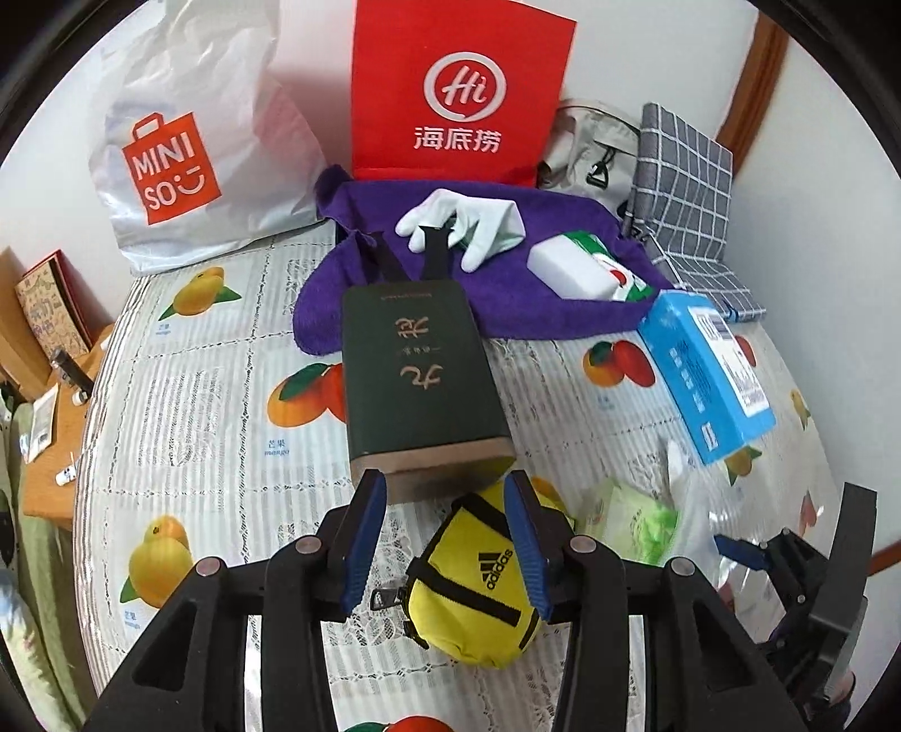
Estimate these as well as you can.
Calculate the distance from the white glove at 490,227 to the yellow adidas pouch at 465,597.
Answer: 28 centimetres.
